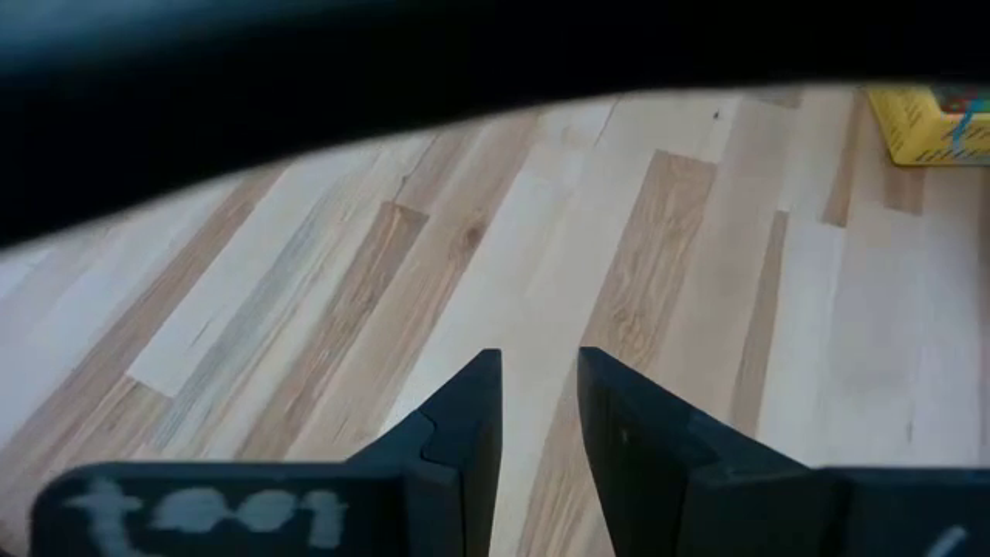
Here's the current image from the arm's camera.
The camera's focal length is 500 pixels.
can u tell if the yellow bin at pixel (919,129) is left or right of gripper right
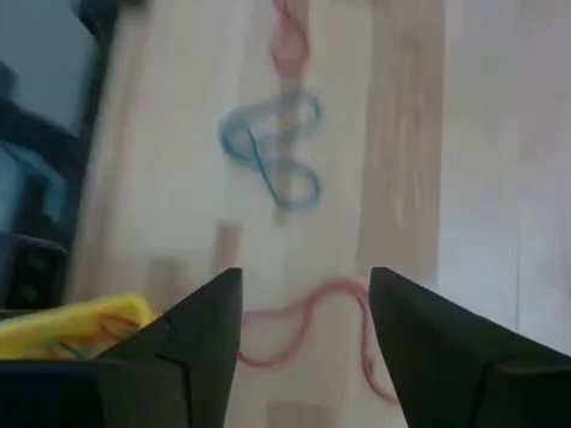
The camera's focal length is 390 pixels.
can u tell if the yellow bin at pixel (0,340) is left or right of gripper left
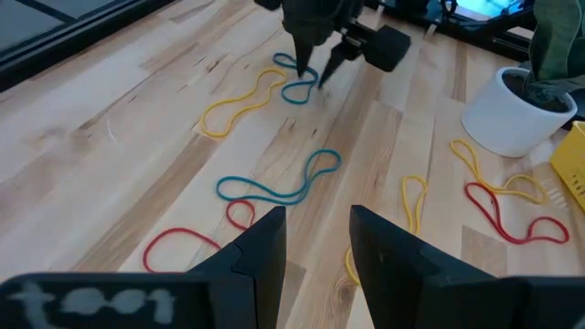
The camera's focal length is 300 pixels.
can u tell if the white pot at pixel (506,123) is left or right of gripper right
